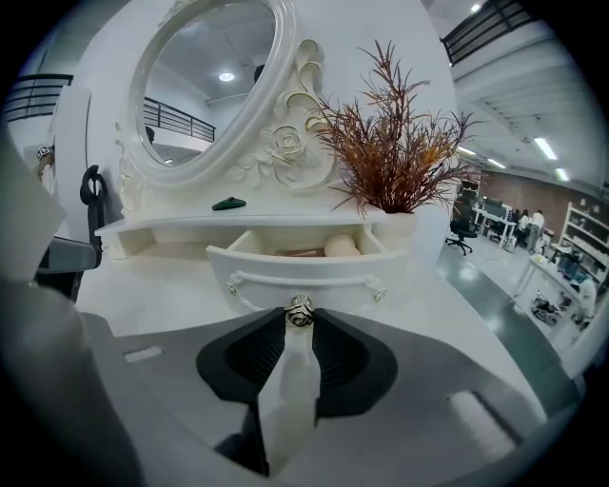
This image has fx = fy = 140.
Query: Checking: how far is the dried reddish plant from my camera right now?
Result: about 15.6 cm
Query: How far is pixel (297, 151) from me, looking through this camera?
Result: about 22.1 cm
